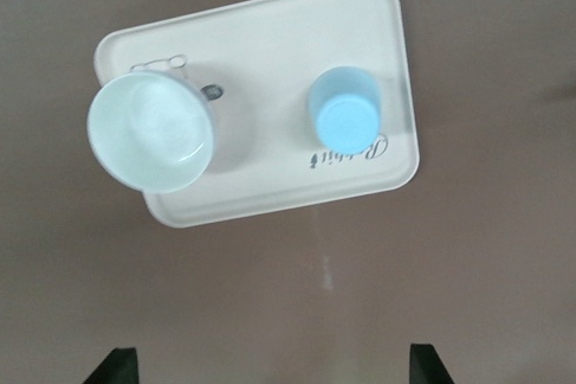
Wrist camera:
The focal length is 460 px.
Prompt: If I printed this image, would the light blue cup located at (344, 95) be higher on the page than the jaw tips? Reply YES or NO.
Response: YES

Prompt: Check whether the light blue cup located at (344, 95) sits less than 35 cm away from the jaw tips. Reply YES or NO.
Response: YES

